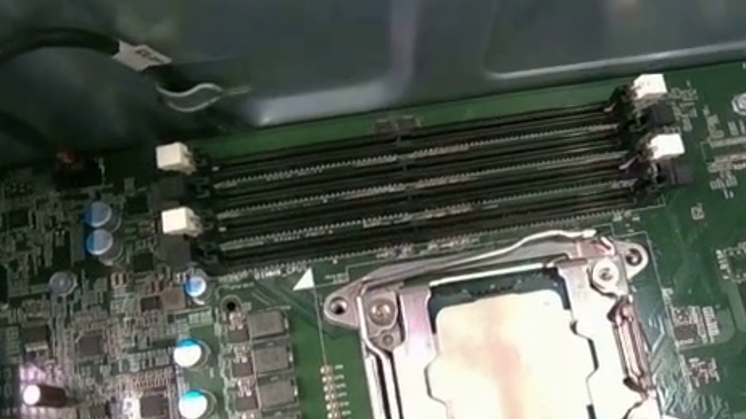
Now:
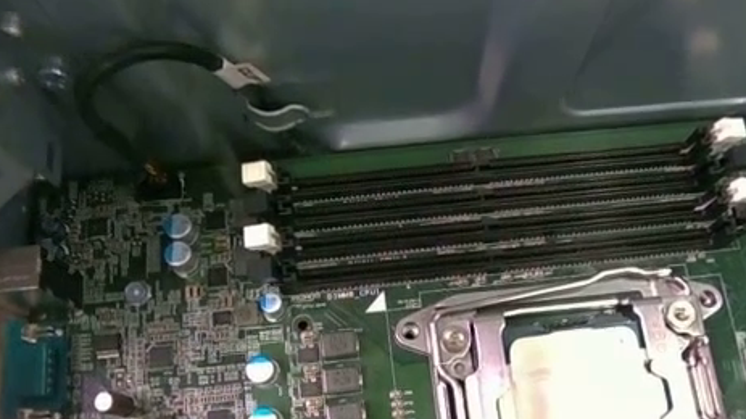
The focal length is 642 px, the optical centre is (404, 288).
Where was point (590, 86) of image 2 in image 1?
[506, 48]
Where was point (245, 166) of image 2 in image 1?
[160, 150]
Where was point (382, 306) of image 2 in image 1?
[310, 283]
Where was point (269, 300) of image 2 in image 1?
[194, 283]
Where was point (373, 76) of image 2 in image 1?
[280, 51]
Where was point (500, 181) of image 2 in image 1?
[424, 150]
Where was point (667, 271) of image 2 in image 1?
[592, 232]
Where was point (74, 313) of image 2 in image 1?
[0, 307]
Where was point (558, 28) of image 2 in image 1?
out of view
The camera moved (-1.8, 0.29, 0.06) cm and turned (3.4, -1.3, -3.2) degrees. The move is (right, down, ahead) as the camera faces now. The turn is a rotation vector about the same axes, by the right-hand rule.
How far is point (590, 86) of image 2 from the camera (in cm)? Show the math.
Match in image 1: (506, 48)
Lens distortion: small
With the camera's turn undone = (506, 48) rotated by (-3.4, 1.3, 3.2) degrees = (531, 96)
Shift in x = 531 − 590 = -59 px
Pixels from centre = 531 − 404 = 127 px
Depth = (focal length × move right − pixels from centre × move ahead) / shift = (642 × (-1.8) − 127 × 0.06) / (-59) = (-1155.6 − 7.62) / (-59) = -1163.22 / (-59) = 19.7 cm
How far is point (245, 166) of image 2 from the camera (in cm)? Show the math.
Match in image 1: (160, 150)
Lens distortion: small
With the camera's turn undone = (160, 150) rotated by (-3.4, 1.3, 3.2) degrees = (186, 178)
Shift in x = 186 − 245 = -59 px
Pixels from centre = 186 − 404 = -218 px
Depth = (focal length × move right − pixels from centre × move ahead) / shift = (642 × (-1.8) − (-218) × 0.06) / (-59) = (-1155.6 − (-13.08)) / (-59) = -1142.52 / (-59) = 19.4 cm
